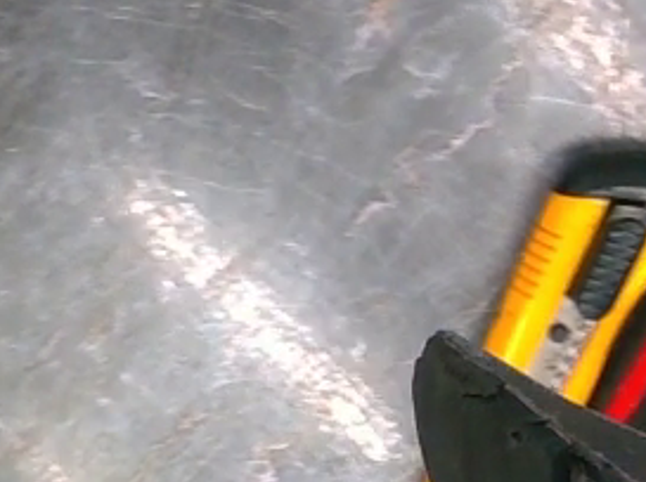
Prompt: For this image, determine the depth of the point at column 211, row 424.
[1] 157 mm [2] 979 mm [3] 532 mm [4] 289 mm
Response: 4

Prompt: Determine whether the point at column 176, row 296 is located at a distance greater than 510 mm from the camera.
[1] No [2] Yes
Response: 1

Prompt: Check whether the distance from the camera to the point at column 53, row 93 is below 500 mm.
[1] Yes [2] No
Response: 1

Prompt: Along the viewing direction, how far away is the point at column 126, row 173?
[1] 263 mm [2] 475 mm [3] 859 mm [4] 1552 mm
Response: 1

